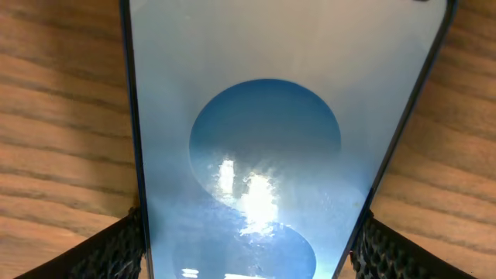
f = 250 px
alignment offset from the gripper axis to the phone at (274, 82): 0.7 cm right; 5.6 cm up
